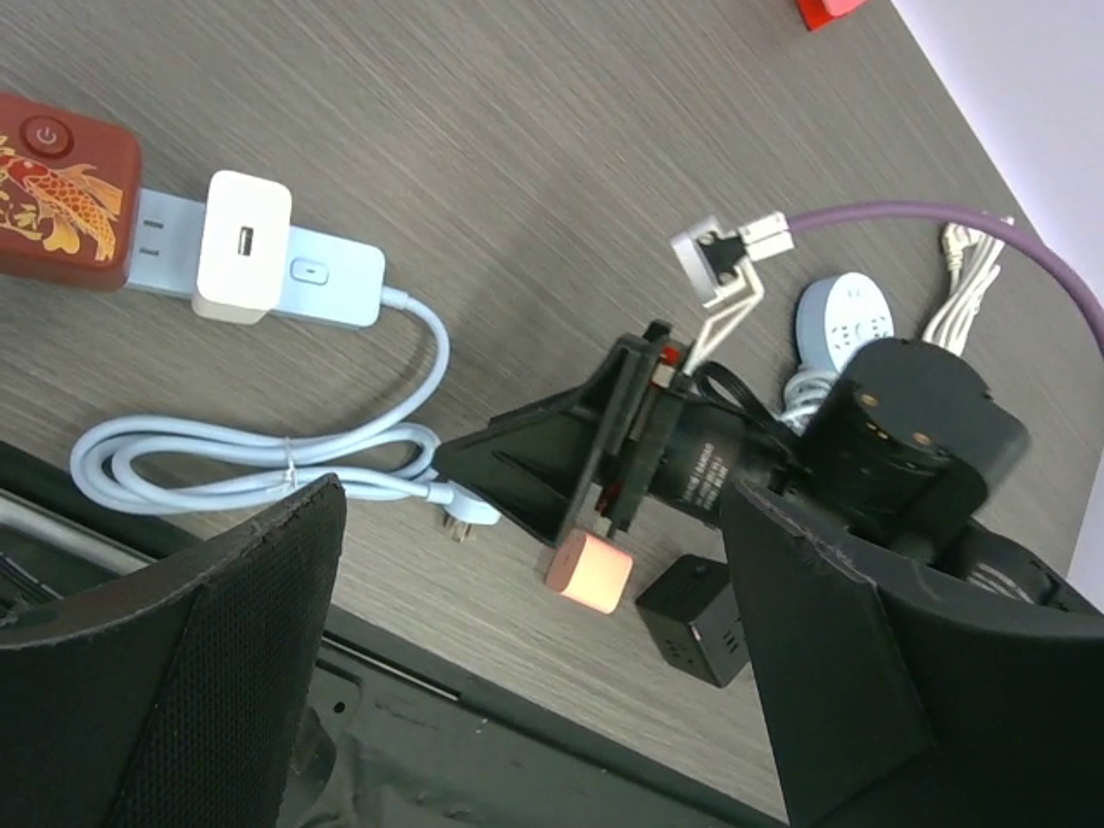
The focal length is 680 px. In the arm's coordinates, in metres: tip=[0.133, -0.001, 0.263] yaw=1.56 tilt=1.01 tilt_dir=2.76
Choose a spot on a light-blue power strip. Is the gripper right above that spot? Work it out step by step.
Light-blue power strip: at (335, 275)
Where the gripper would land: (316, 465)
Error right in the image ~ 0.007 m
Error up in the image ~ 0.098 m
Image right, in the arm's axes = (cos(yaw), sin(yaw)) = (cos(1.56), sin(1.56)) = (0.011, 1.000)
Image up, in the arm's axes = (-sin(yaw), cos(yaw)) = (-1.000, 0.011)
Move = error right * image right + error up * image up = 0.007 * (0.011, 1.000) + 0.098 * (-1.000, 0.011) = (-0.098, 0.008) m
Goal = tip + move = (0.133, -0.001) + (-0.098, 0.008) = (0.035, 0.007) m
Length of the move = sqrt((-0.098)**2 + 0.008**2) = 0.098 m
Lined up (within 0.02 m)? 0.098 >= 0.02, so no
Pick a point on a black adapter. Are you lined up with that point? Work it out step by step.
Black adapter: at (692, 613)
Where the gripper would land: (316, 465)
Error right in the image ~ 0.231 m
Error up in the image ~ -0.099 m
Image right, in the arm's axes = (cos(yaw), sin(yaw)) = (cos(1.56), sin(1.56)) = (0.011, 1.000)
Image up, in the arm's axes = (-sin(yaw), cos(yaw)) = (-1.000, 0.011)
Move = error right * image right + error up * image up = 0.231 * (0.011, 1.000) + (-0.099) * (-1.000, 0.011) = (0.102, 0.230) m
Goal = tip + move = (0.133, -0.001) + (0.102, 0.230) = (0.235, 0.229) m
Length of the move = sqrt(0.102**2 + 0.230**2) = 0.252 m
Lined up (within 0.02 m)? 0.252 >= 0.02, so no
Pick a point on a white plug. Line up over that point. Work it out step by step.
White plug: at (247, 223)
Where the gripper would land: (316, 465)
Error right in the image ~ -0.041 m
Error up in the image ~ 0.103 m
Image right, in the arm's axes = (cos(yaw), sin(yaw)) = (cos(1.56), sin(1.56)) = (0.011, 1.000)
Image up, in the arm's axes = (-sin(yaw), cos(yaw)) = (-1.000, 0.011)
Move = error right * image right + error up * image up = -0.041 * (0.011, 1.000) + 0.103 * (-1.000, 0.011) = (-0.103, -0.040) m
Goal = tip + move = (0.133, -0.001) + (-0.103, -0.040) = (0.030, -0.041) m
Length of the move = sqrt((-0.103)**2 + (-0.040)**2) = 0.110 m
Lined up already (within 0.02 m)? 0.110 >= 0.02, so no
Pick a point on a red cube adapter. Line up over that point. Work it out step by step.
Red cube adapter: at (71, 168)
Where the gripper would land: (316, 465)
Error right in the image ~ -0.101 m
Error up in the image ~ 0.112 m
Image right, in the arm's axes = (cos(yaw), sin(yaw)) = (cos(1.56), sin(1.56)) = (0.011, 1.000)
Image up, in the arm's axes = (-sin(yaw), cos(yaw)) = (-1.000, 0.011)
Move = error right * image right + error up * image up = -0.101 * (0.011, 1.000) + 0.112 * (-1.000, 0.011) = (-0.113, -0.100) m
Goal = tip + move = (0.133, -0.001) + (-0.113, -0.100) = (0.020, -0.101) m
Length of the move = sqrt((-0.113)**2 + (-0.100)**2) = 0.151 m
Lined up already (within 0.02 m)? 0.151 >= 0.02, so no
